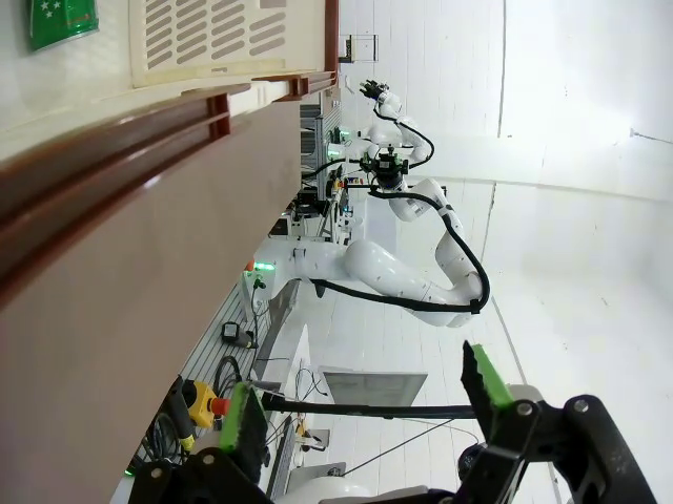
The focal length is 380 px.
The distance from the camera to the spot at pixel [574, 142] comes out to 3.044 metres.
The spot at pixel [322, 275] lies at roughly 1.033 metres from the camera.
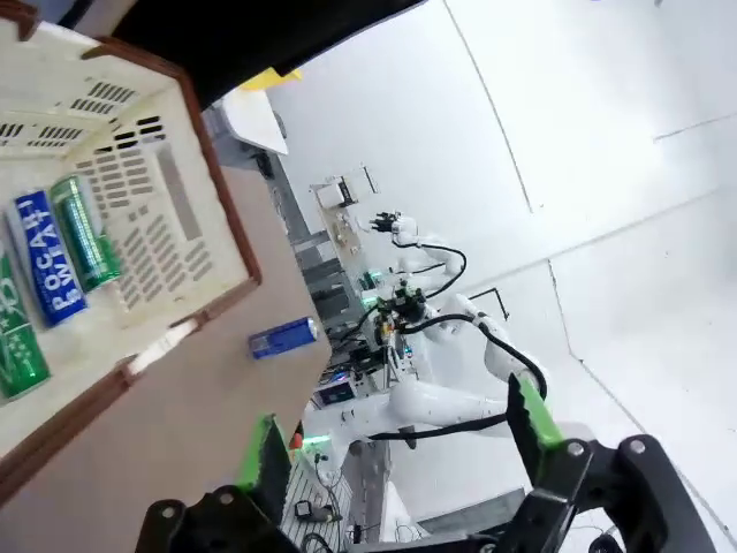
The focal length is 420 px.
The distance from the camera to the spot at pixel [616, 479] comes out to 0.094 metres.
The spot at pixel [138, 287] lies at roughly 0.448 metres from the camera.
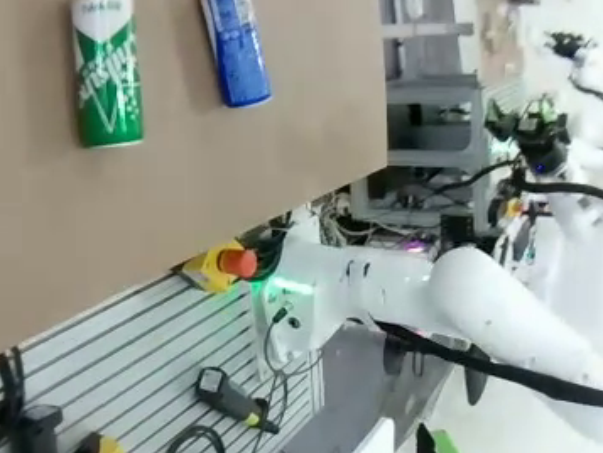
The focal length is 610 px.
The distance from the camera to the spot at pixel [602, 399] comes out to 0.653 metres.
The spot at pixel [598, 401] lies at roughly 0.654 metres from the camera.
